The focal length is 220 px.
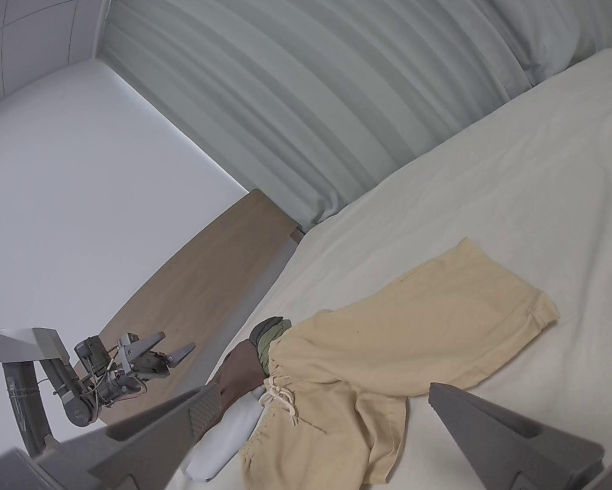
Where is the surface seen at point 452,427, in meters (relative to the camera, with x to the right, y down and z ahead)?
(0.058, 0.071, 0.060)

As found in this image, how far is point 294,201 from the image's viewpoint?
1.42 m

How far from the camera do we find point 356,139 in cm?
108.0

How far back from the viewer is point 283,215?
1533 millimetres

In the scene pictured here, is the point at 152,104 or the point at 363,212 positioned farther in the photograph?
the point at 152,104

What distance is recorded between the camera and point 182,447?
0.176 feet

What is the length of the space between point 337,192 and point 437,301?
1.12 meters

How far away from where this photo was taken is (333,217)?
1.33 metres

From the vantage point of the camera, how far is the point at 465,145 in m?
0.64

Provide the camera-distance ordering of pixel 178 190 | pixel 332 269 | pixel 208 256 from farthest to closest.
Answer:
pixel 178 190
pixel 208 256
pixel 332 269

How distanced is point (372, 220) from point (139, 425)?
79.1 centimetres

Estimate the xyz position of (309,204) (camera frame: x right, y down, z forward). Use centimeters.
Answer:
(2.1, -25.4, 141.6)

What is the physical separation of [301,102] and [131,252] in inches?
44.62

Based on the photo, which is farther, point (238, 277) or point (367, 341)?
point (238, 277)

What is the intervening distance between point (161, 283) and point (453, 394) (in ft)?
3.79

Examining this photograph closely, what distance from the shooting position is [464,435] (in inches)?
2.04

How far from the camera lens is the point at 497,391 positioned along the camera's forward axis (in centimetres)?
13.1

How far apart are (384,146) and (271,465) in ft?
4.08

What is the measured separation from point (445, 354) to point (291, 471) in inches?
9.88

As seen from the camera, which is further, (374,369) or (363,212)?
(363,212)

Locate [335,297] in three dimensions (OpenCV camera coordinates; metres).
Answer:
(0.071, 0.127, 0.538)

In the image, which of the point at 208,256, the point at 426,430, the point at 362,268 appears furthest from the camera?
the point at 208,256

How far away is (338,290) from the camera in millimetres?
558
